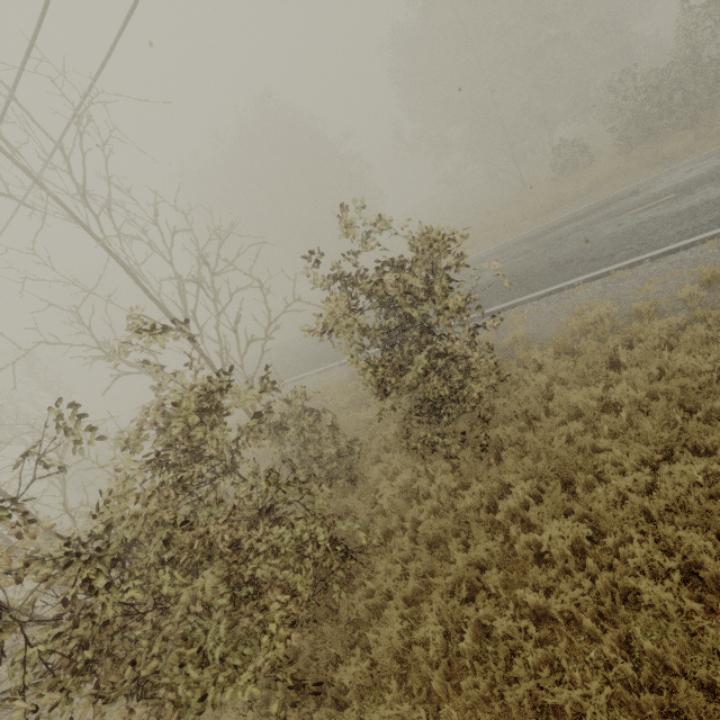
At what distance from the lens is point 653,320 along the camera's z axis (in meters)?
8.24

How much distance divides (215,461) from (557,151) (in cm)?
2559

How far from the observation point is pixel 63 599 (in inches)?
128

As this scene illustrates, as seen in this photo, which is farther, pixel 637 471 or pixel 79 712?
pixel 79 712

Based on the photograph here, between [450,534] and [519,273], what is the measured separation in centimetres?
1057

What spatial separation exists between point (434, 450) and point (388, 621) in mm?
3187

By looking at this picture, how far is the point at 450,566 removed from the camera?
595cm

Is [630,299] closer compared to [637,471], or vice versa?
[637,471]

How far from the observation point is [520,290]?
495 inches

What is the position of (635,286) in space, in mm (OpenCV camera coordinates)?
(7342, -1967, 9609)

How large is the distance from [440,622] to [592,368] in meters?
5.91

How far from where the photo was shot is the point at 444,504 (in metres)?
7.11

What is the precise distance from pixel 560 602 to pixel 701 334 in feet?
19.3

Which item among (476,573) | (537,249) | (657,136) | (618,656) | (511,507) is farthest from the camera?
(657,136)

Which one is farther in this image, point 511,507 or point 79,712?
point 79,712

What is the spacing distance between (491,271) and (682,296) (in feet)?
24.9

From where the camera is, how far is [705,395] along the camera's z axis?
6293 millimetres

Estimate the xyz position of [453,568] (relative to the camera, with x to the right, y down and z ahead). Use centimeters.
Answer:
(146, 325, 561)

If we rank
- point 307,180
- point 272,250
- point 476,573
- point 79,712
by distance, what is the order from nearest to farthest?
point 476,573, point 79,712, point 307,180, point 272,250

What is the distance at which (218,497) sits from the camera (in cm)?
498

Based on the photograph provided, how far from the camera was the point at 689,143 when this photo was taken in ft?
50.5
